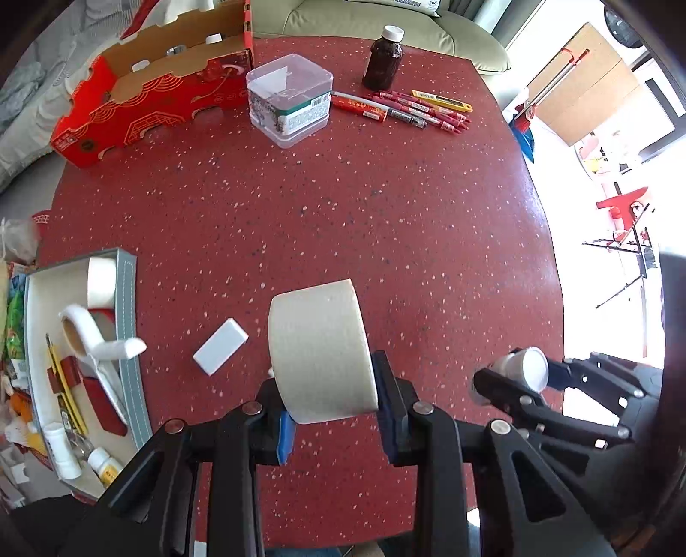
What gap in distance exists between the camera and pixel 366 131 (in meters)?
0.277

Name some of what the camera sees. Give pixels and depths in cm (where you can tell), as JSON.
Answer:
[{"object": "grey-rimmed tray", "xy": [127, 296], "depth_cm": 19.7}, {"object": "red carton", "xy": [141, 103]}, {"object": "clear plastic box", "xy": [289, 100]}, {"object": "white eraser", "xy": [220, 346], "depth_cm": 21.2}, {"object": "red table", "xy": [386, 214], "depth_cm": 26.3}, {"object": "dark bottle", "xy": [383, 58]}]

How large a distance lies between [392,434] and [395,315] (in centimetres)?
18.4

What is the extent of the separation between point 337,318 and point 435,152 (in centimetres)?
30.6

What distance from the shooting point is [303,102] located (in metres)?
0.200

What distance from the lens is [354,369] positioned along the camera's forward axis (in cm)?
7.5

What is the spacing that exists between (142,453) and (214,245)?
0.216 meters

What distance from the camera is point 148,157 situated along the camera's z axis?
236 millimetres

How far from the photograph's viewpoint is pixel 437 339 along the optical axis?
25.1cm

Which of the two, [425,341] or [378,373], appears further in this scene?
[425,341]

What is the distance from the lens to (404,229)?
263mm

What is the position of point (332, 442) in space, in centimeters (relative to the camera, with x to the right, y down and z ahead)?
(-0.4, 14.4, 22.3)

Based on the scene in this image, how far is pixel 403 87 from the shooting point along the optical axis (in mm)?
300

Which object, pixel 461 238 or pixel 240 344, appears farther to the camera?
pixel 461 238

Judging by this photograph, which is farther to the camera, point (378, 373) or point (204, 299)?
point (204, 299)

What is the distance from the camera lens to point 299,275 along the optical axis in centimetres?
24.2

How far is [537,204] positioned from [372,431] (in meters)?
0.394

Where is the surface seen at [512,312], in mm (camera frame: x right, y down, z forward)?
(215, 26, 269)
